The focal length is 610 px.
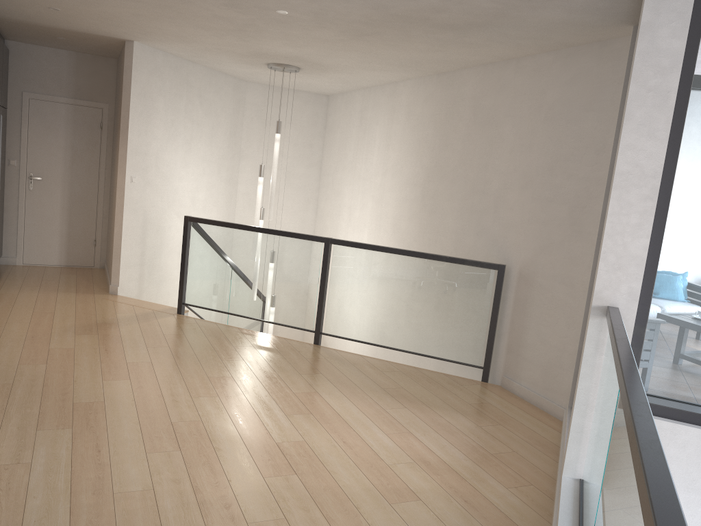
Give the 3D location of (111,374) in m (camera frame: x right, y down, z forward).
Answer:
(-1.69, 0.79, 4.29)

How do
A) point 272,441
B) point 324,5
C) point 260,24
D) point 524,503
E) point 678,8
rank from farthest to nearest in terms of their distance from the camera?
point 260,24 > point 324,5 > point 272,441 > point 524,503 > point 678,8

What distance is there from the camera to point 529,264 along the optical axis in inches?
189

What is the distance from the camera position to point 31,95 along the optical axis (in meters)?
7.38

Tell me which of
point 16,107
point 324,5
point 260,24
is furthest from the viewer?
point 16,107

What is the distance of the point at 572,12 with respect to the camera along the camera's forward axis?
12.1 ft

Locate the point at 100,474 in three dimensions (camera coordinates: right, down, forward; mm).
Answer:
(-1222, 1035, 2964)

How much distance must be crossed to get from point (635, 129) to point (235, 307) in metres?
4.11

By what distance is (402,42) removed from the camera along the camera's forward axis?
4958 millimetres

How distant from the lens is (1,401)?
3664 millimetres

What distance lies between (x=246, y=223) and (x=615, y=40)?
5.75 meters

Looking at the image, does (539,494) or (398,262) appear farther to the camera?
(398,262)

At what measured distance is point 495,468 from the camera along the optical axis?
3521 mm

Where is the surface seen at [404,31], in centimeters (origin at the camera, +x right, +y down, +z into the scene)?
(41, -175, 459)

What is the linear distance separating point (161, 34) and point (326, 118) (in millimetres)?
3460

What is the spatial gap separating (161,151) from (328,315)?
2971mm

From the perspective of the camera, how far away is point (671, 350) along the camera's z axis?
9.83 feet

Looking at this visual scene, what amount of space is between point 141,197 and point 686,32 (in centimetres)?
559

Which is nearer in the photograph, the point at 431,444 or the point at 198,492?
the point at 198,492

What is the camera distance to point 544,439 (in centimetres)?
403

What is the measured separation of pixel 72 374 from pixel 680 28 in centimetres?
415

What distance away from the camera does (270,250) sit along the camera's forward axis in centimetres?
575

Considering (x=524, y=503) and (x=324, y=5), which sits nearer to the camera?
(x=524, y=503)
